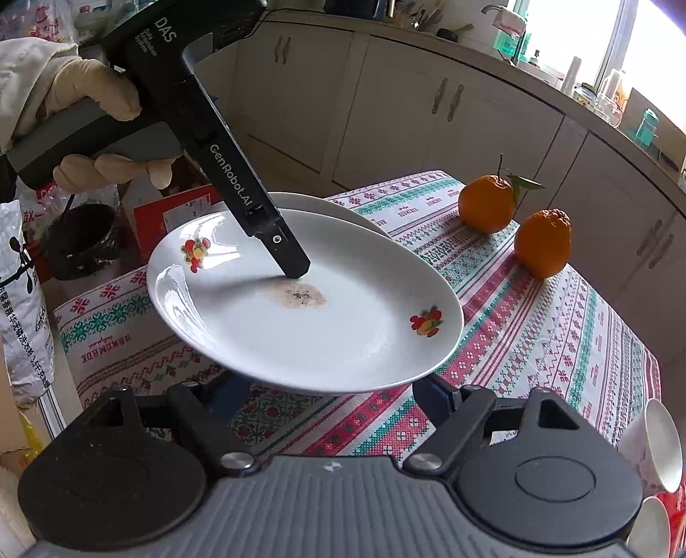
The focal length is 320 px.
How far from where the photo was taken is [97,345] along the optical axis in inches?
6.91

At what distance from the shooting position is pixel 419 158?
105.3 centimetres

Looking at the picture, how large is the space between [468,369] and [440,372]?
0.095 feet

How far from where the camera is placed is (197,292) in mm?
153

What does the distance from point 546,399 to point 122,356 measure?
0.227 m

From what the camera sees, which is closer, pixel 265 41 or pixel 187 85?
pixel 187 85

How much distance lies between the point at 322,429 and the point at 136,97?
21.8 centimetres

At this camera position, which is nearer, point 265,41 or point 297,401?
point 297,401

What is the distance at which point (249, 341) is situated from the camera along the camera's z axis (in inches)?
5.63

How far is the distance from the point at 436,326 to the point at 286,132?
1512 mm

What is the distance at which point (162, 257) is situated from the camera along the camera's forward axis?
5.39 inches

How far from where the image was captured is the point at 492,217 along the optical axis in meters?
0.369

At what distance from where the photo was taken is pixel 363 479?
0.170ft

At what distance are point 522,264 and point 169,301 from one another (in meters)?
0.403

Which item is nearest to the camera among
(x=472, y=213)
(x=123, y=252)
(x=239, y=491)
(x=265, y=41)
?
(x=239, y=491)

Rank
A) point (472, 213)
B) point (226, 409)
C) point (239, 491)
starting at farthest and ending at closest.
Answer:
point (472, 213) > point (226, 409) > point (239, 491)

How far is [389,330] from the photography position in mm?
167

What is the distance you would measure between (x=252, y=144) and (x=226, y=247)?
1.635m

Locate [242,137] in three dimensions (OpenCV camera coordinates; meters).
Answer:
(-0.498, -0.882, 1.596)

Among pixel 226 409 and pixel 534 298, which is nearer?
pixel 226 409

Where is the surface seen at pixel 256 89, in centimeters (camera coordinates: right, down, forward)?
(-39.2, -107.1, 138.2)

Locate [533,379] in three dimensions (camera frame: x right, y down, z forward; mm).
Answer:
(186, 78, 245)

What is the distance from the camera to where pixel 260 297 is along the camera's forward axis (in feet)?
0.556
